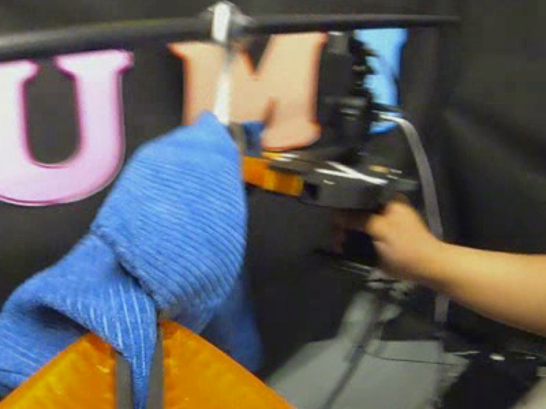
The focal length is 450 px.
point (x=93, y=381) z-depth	10.0 centimeters
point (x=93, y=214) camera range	71.2 centimeters
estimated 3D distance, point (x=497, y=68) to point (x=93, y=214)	98.7 centimeters
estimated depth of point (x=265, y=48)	76.0 centimeters
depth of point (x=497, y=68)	94.0 centimeters
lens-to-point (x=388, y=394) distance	149.5 centimeters
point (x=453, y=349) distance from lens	140.2 centimeters
